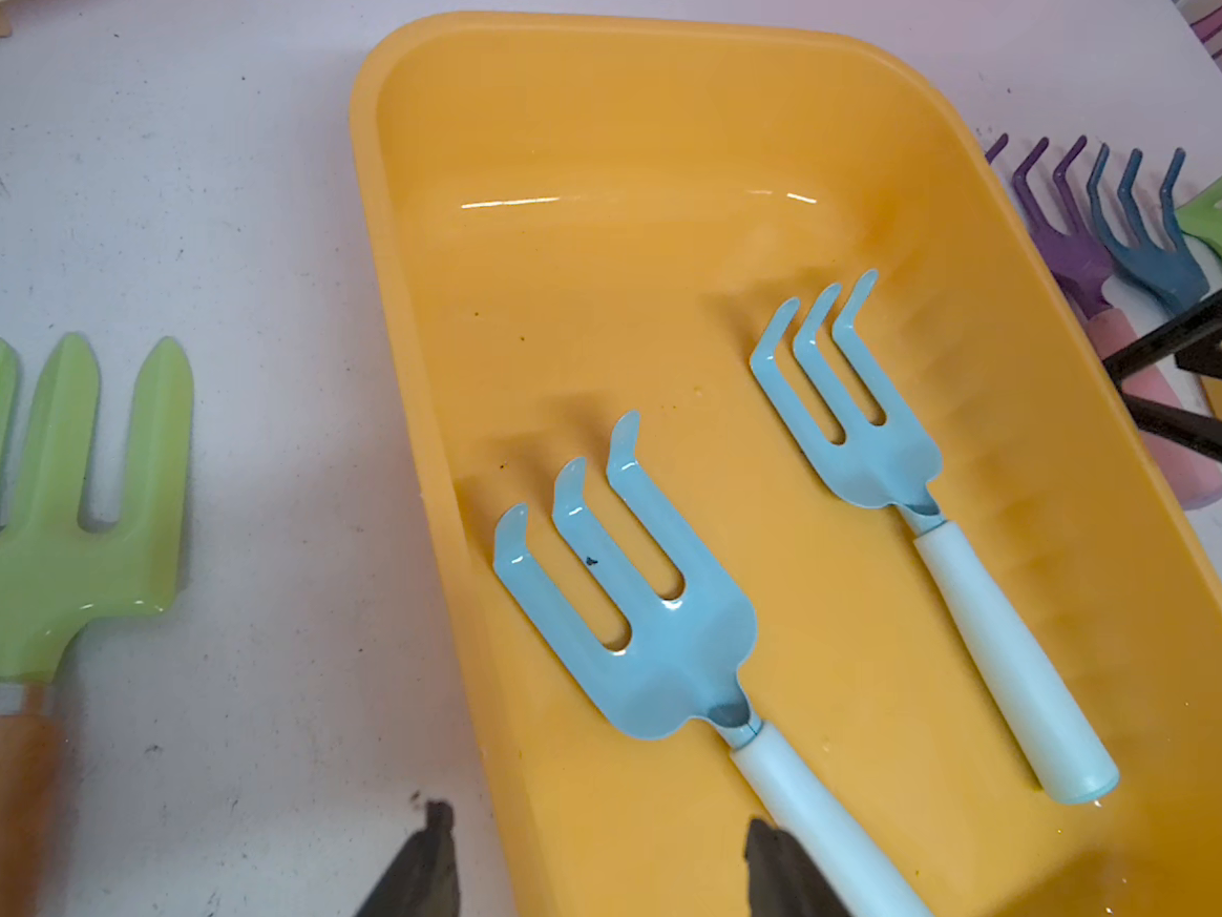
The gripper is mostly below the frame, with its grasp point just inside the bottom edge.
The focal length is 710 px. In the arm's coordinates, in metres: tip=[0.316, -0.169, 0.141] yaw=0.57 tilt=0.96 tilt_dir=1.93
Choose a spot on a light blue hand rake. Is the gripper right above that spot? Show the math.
Light blue hand rake: at (659, 685)
Spot straight below the gripper: (468, 858)
Gap right in the image ≈ 0.058 m
Gap up in the image ≈ 0.048 m
Image right, in the arm's axes = (cos(yaw), sin(yaw)) = (cos(0.57), sin(0.57)) = (0.842, 0.540)
Image up, in the arm's axes = (-sin(yaw), cos(yaw)) = (-0.540, 0.842)
Move = gap right · image right + gap up · image up = 0.058 · (0.842, 0.540) + 0.048 · (-0.540, 0.842) = (0.023, 0.072) m
Goal = tip + move = (0.316, -0.169) + (0.023, 0.072) = (0.339, -0.097) m
Distance to move = √(0.023² + 0.072²) = 0.076 m
Lined up (within 0.02 m)? 0.076 ≥ 0.02, so no
